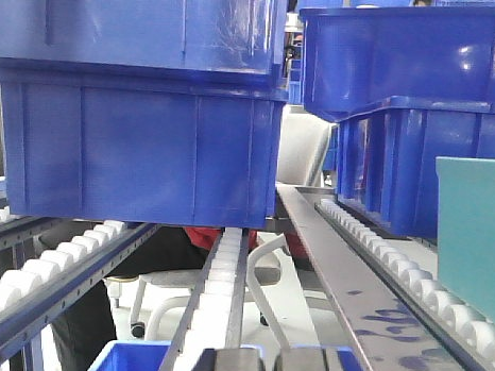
How wide is the blue bin seen at x=119, y=148 from the gripper's point of view? Roughly is fine. Say it as you would aloud.
Answer:
Seventeen centimetres.
How long do you think the blue bin seen at x=119, y=148 is? Roughly is fine. Say it as you would aloud.
Answer:
Thirty-two centimetres.
